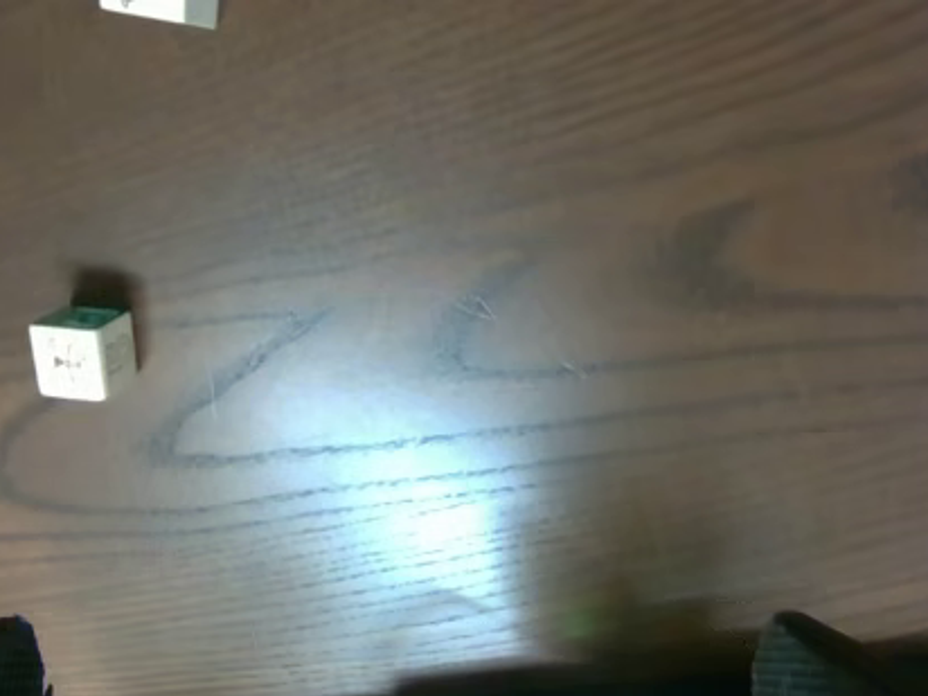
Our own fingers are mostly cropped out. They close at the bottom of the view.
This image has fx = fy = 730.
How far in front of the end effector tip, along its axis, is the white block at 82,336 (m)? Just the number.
0.198
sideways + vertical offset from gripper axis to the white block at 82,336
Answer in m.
0.121 to the left, 0.024 down
